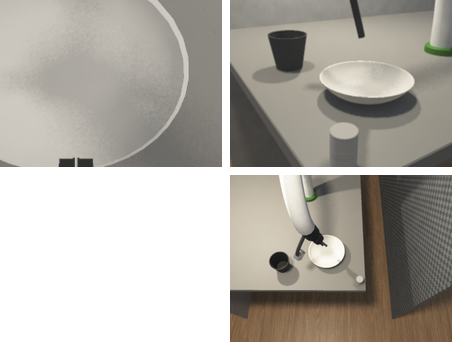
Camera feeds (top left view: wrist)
Point (2, 30) sits 19.7 cm from the camera.
The camera is separated from the bowl at (58, 65) by 22.1 cm.
From the viewpoint of this photo, point (114, 68) is 22.8 cm away.
The picture puts point (153, 156) at a depth of 30.1 cm.
The range from the camera to point (166, 68) is 20.9 cm.
